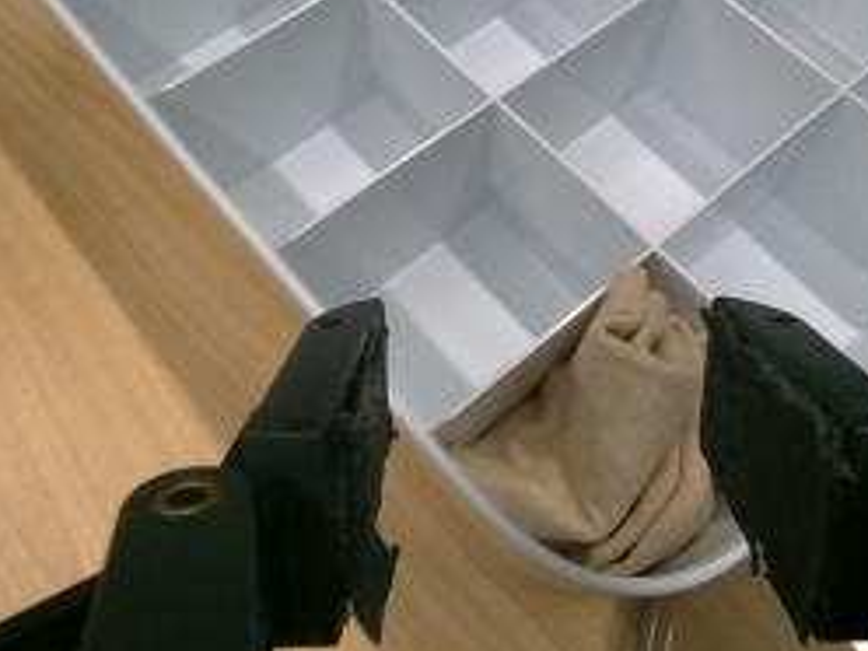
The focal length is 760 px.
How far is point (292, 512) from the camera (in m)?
0.07
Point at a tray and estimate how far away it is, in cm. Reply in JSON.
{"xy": [796, 92], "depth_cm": 23.0}
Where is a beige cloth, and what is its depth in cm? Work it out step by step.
Position in the image: (589, 463)
Endpoints: (553, 372), (706, 515)
Size in pixels = √((706 - 553)² + (515 - 372)²) = 209 px
Physical size ≈ 5.2 cm
Distance from the camera = focal length × physical size / size in pixels = 760 × 5.2 / 209 = 18.9 cm
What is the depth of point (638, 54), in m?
0.26
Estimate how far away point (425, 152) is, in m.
0.20
